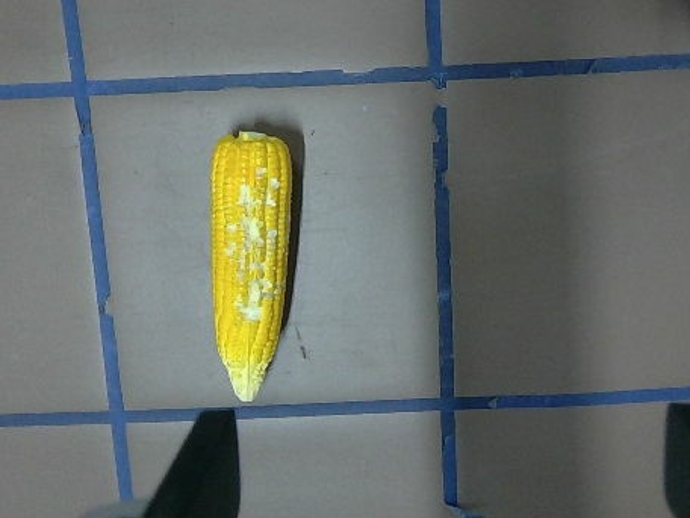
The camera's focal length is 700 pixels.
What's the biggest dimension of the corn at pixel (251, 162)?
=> 185 millimetres.
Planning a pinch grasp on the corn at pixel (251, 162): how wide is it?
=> 47 millimetres.
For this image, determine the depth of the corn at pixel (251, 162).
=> 437 millimetres.
